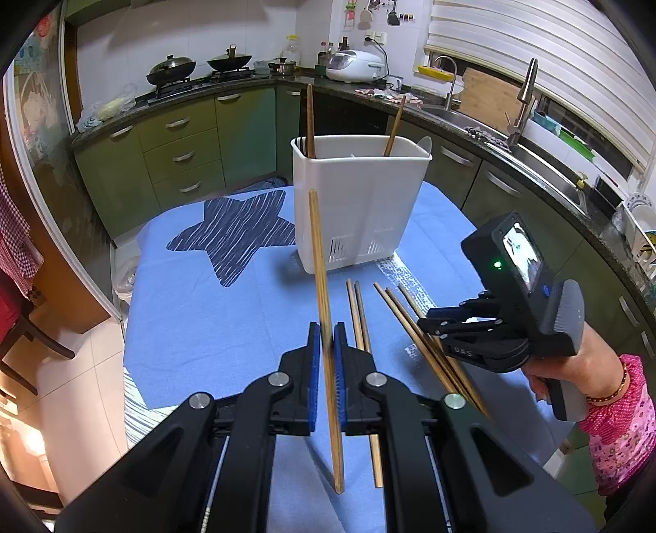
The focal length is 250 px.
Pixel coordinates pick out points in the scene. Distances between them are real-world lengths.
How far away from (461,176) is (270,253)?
2.319 feet

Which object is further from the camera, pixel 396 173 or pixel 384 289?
pixel 384 289

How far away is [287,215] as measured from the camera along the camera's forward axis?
39.9 cm

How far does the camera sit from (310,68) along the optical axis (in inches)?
59.24

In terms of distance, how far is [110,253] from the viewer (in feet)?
3.793

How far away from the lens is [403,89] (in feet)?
3.817

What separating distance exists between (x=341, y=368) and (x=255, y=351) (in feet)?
0.610

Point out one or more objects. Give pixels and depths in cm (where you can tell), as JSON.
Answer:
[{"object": "rice cooker", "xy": [355, 66], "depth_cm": 103.1}, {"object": "wooden chopstick", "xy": [320, 263]}, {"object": "blue cloth", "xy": [197, 295], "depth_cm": 28.5}, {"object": "white utensil holder", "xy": [357, 205], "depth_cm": 25.4}, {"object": "sink", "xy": [527, 155], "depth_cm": 71.1}]

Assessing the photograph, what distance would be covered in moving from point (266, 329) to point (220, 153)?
1487 mm

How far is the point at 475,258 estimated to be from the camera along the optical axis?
0.505 ft

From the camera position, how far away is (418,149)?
0.252m

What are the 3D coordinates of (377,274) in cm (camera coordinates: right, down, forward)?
(6.8, 0.6, 33.1)

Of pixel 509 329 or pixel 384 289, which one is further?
pixel 384 289

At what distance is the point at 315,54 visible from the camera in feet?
4.571

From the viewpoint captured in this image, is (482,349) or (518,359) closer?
(518,359)

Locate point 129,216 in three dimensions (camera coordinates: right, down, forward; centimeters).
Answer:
(-123.3, -33.0, 120.4)

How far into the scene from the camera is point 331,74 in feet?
3.621

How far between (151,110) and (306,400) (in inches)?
59.07
